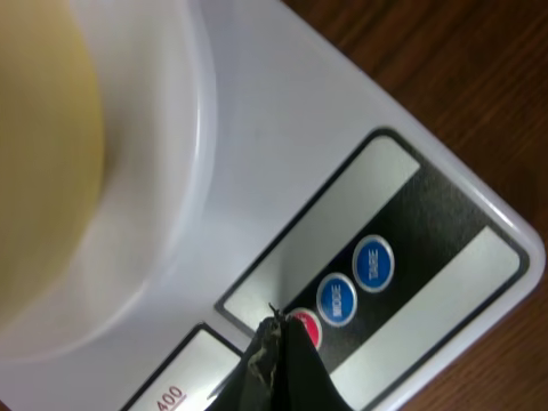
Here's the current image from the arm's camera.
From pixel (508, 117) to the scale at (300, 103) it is 6 cm.
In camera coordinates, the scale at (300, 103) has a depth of 9 cm.
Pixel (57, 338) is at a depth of 10 cm.
